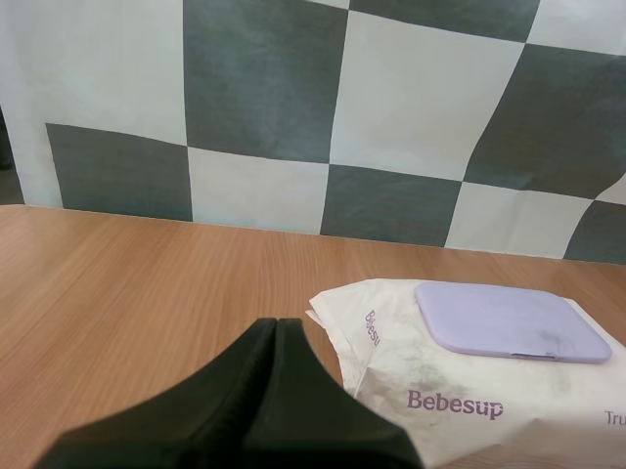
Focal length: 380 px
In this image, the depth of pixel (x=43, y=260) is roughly 14 in.
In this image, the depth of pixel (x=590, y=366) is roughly 9 in.
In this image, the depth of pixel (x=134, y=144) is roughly 16 in.
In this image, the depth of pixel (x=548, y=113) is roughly 15 in.
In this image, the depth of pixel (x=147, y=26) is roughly 14 in.
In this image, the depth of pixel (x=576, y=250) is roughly 19 in.
